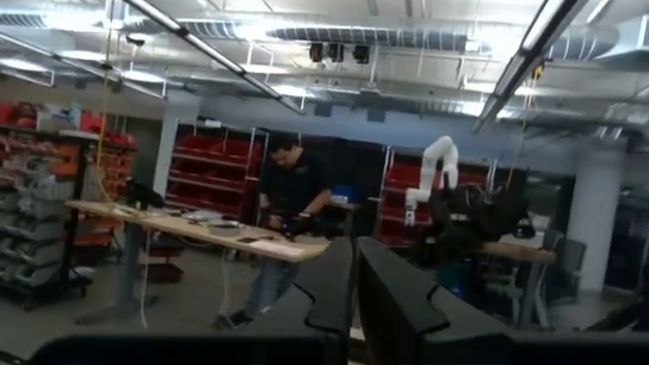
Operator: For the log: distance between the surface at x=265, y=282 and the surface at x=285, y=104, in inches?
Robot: 133.4 inches
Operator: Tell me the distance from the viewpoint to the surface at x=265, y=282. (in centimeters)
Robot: 264.7 centimeters
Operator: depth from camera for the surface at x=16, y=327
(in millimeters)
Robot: 2644 millimeters
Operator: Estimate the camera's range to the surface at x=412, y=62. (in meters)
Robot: 4.633 meters
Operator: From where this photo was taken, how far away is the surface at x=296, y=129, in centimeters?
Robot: 541.3 centimeters
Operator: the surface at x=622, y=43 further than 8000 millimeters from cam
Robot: no
